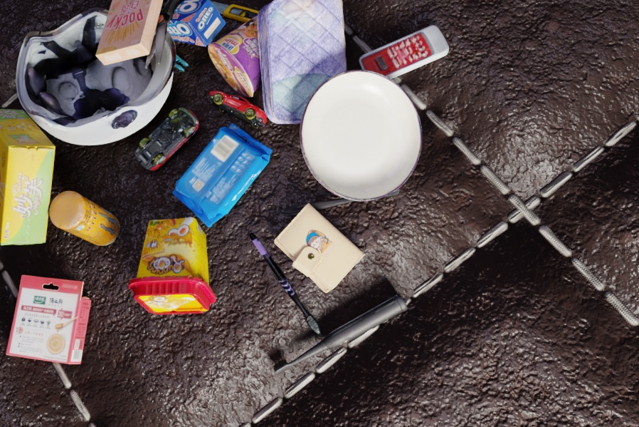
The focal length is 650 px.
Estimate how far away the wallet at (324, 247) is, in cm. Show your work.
Opposite edges: (288, 224), (345, 276)
True span: about 11.7 cm
Span in the image = sqrt((345 - 288)^2 + (276 - 224)^2) = 77 px
Depth = focal length * true span / span in the image = 650 * 11.7 / 77 = 98.8 cm
